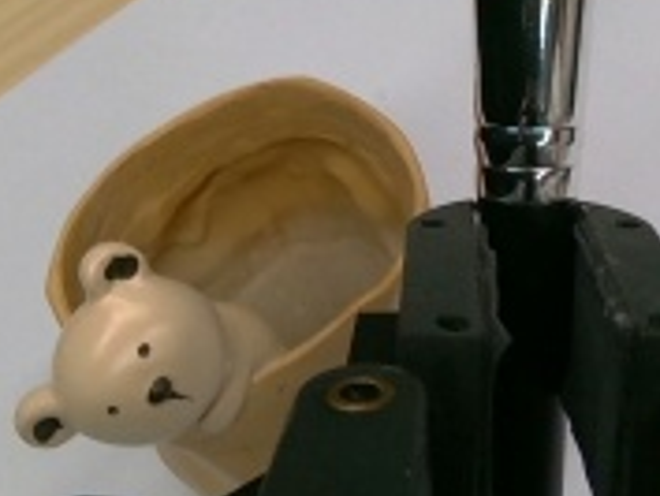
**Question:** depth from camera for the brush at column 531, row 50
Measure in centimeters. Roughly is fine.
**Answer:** That's 7 centimeters.

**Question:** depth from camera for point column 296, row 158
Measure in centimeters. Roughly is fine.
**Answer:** That's 20 centimeters.

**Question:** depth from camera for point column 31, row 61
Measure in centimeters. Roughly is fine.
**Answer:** That's 33 centimeters.

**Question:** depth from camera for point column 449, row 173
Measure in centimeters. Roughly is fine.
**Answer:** That's 24 centimeters.

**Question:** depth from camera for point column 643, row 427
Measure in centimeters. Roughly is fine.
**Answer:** That's 7 centimeters.

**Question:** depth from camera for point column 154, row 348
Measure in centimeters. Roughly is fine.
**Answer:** That's 13 centimeters.

